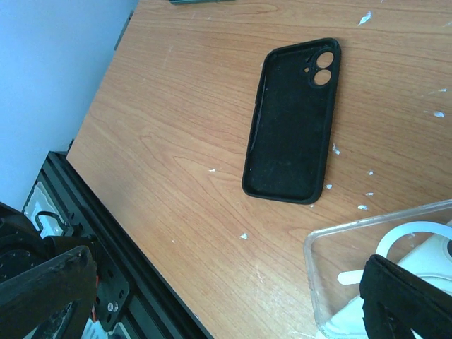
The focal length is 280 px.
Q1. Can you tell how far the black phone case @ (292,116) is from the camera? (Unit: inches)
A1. Its depth is about 10.2 in.

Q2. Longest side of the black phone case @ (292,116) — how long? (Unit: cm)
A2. 15.3 cm or so.

